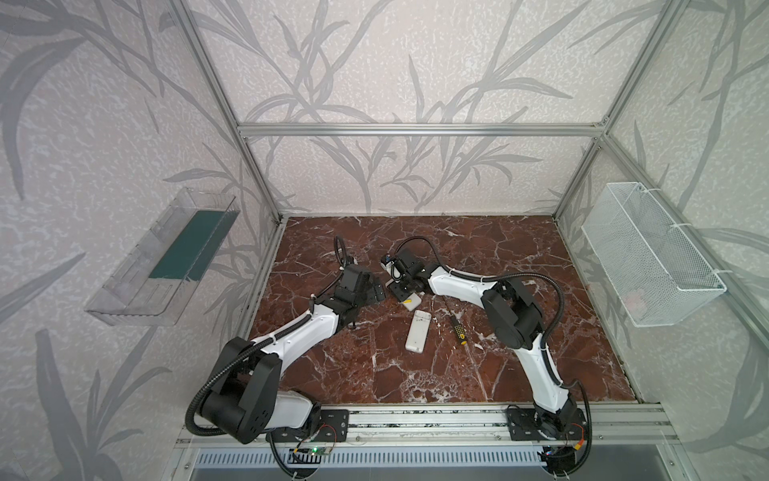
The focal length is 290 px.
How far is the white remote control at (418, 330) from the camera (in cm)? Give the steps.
Opposite edges: (413, 351), (424, 310)
Real size: about 13.2 cm
Size in pixels = sqrt((424 - 413)^2 + (351 - 310)^2) = 42 px
Distance from the camera = focal length * real size / size in pixels = 290 * 13.2 / 42 = 91.1 cm
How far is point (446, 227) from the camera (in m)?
1.217
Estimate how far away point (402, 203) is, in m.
1.251
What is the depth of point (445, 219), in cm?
124.8
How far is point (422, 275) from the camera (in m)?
0.738
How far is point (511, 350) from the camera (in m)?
0.889
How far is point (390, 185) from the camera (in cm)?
118.1
